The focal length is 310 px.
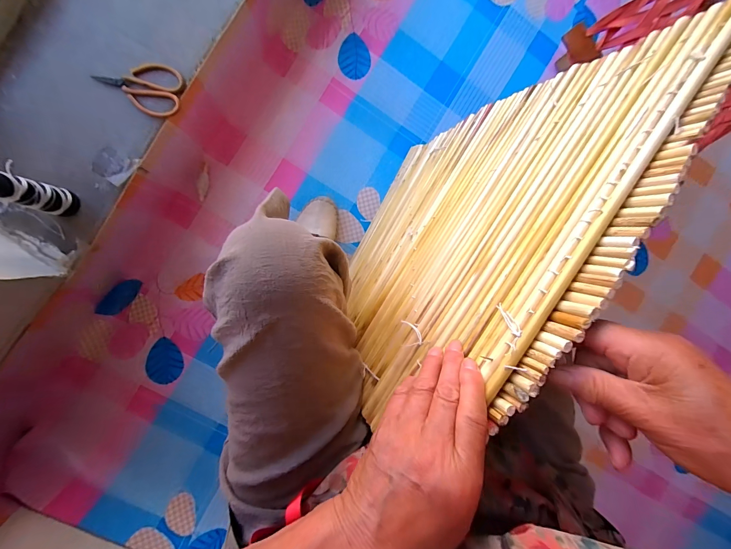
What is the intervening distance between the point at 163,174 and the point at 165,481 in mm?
592

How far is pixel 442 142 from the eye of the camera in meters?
0.52

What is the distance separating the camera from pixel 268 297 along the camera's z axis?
21.6 cm

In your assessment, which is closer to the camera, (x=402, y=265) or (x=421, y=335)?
(x=421, y=335)

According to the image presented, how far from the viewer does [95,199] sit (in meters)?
0.45

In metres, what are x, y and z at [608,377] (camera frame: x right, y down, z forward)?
(0.148, 0.063, 0.190)

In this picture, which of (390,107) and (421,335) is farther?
(390,107)

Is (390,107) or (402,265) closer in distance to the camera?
(402,265)

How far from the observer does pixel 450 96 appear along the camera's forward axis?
66.5 cm

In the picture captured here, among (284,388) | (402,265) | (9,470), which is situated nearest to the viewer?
(284,388)

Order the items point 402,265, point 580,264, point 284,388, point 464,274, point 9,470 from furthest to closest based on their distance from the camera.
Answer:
point 9,470
point 402,265
point 464,274
point 284,388
point 580,264

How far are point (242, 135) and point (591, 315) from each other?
2.067 ft

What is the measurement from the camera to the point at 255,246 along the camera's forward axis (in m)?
0.22

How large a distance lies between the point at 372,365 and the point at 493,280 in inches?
6.40

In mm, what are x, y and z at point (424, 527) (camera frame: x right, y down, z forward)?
(32, 137, 168)

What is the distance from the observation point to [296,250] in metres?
0.23

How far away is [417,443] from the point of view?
7.46 inches

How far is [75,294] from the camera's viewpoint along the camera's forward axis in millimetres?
494

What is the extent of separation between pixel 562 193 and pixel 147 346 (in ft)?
2.38

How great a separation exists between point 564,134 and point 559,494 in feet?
1.05

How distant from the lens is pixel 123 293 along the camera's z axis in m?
0.58

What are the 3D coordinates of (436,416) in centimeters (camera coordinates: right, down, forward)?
(4.5, 9.1, 20.0)

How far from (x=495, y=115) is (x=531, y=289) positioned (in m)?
0.30
